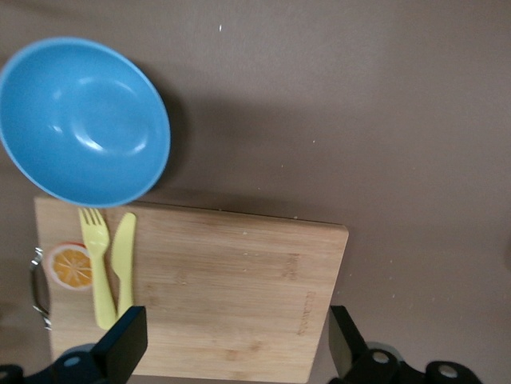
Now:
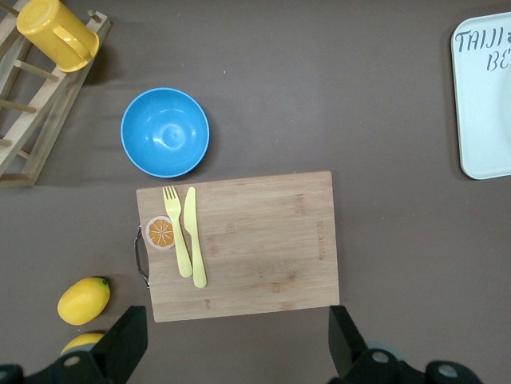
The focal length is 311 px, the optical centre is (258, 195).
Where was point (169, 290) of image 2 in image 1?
[80, 337]
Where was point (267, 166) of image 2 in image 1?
[258, 201]
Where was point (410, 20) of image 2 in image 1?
out of view
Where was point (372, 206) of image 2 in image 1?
[386, 281]
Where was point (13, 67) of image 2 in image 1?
out of view
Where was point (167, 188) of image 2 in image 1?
[86, 210]
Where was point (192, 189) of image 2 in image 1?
[131, 216]
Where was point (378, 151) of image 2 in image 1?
[422, 214]
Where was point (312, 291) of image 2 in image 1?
[277, 366]
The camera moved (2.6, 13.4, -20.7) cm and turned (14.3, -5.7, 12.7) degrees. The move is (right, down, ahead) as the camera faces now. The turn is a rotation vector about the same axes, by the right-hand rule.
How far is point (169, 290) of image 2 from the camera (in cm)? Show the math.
In image 1: (80, 337)
Lens distortion: small
With the camera's turn undone = (80, 337) rotated by (-14.3, 5.7, -12.7) degrees = (140, 474)
Parallax in y = 474 − 290 = 184 px
Pixels from centre = 474 − 195 = 279 px
Depth = (focal length × move down − pixels from centre × move ahead) ÷ parallax = (311 × 13.4 − 279 × (-20.7)) ÷ 184 = (4167.4 − (-5775.3)) ÷ 184 = 9942.7 ÷ 184 = 54.0 cm
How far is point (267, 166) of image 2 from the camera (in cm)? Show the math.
In image 1: (258, 201)
Lens distortion: small
With the camera's turn undone = (258, 201) rotated by (-14.3, 5.7, -12.7) degrees = (300, 277)
Parallax in y = 277 − 166 = 111 px
Pixels from centre = 277 − 195 = 82 px
Depth = (focal length × move down − pixels from centre × move ahead) ÷ parallax = (311 × 13.4 − 82 × (-20.7)) ÷ 111 = (4167.4 − (-1697.4)) ÷ 111 = 5864.8 ÷ 111 = 52.8 cm
